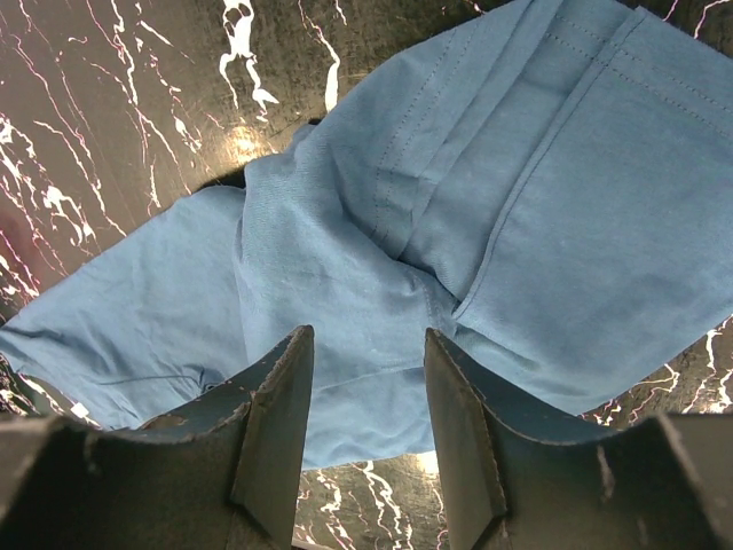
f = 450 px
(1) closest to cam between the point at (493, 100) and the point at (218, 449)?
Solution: point at (218, 449)
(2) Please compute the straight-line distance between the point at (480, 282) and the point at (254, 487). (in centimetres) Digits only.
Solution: 14.0
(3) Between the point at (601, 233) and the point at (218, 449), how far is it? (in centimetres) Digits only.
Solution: 18.3
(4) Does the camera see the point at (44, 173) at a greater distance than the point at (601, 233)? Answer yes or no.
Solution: yes
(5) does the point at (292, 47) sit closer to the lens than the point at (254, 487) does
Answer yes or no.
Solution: no
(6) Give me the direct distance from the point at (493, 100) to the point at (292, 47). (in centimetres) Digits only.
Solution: 9.2
